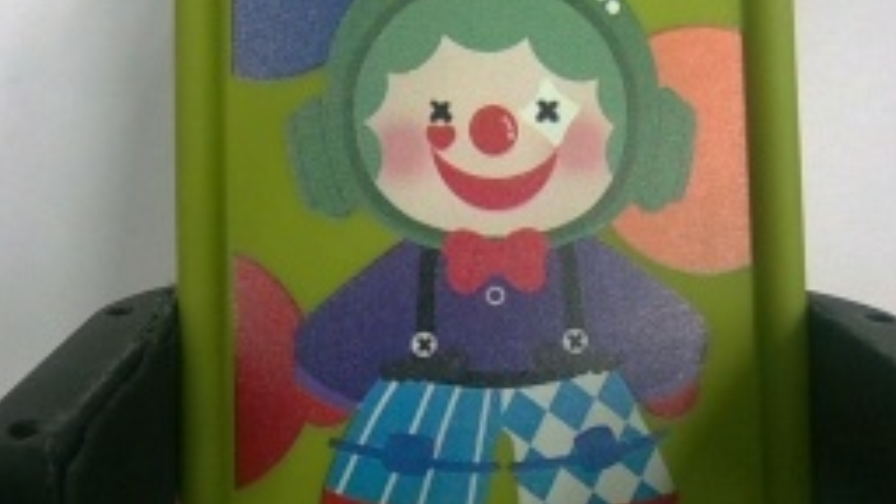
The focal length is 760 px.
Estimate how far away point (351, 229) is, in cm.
8.3
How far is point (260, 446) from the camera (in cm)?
8.3
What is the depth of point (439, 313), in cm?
8.3
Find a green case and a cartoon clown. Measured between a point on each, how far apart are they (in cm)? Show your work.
Green case: at (495, 295), depth ~ 8.3 cm
Cartoon clown: at (505, 348), depth ~ 8.3 cm
Gap across the image ~ 0.6 cm
Depth gap = 8.3 - 8.3 = 0.0 cm
Straight-line distance = sqrt(gap across the image**2 + depth gap**2) = sqrt(0.6**2 + 0.0**2) = 0.6 cm
